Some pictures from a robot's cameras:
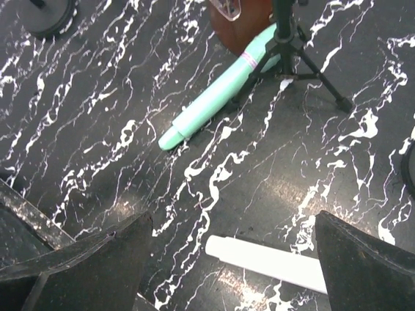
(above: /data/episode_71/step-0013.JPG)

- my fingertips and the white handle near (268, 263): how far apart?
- Roughly 20.4 cm.
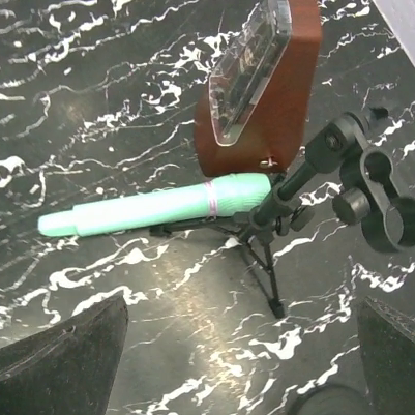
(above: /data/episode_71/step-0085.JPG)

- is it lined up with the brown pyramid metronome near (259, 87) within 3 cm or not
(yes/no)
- No.
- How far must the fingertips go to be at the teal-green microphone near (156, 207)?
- Roughly 28.1 cm.
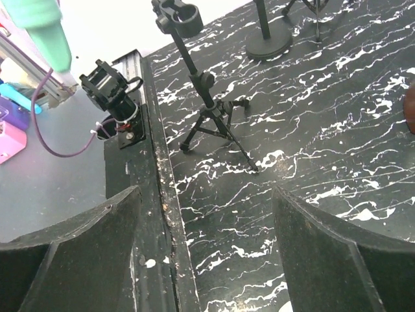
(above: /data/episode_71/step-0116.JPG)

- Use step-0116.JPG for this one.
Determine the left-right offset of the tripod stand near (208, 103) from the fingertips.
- Right: 0.3 cm.
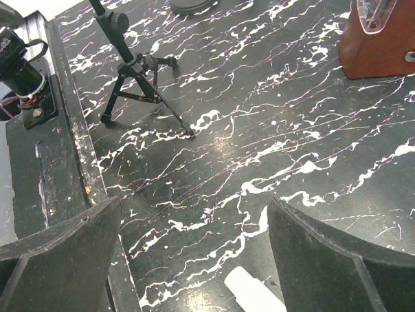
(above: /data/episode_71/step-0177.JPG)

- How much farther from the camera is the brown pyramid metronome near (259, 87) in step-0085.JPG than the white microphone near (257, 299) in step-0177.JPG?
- 7.6 cm.
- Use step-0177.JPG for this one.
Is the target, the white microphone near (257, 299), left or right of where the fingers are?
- Right.
